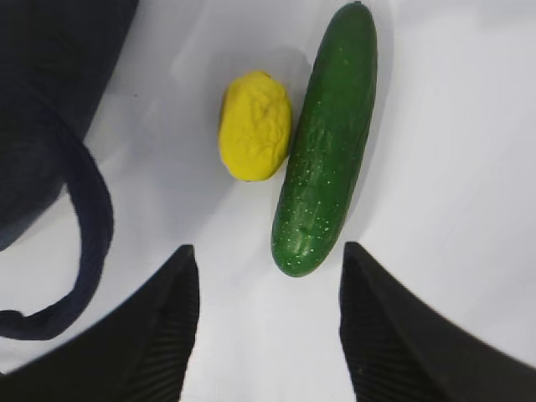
object length the bumpy yellow oval lemon: 2.8 inches
depth to the cucumber: 9.8 inches
grip width for the bumpy yellow oval lemon: 1.7 inches
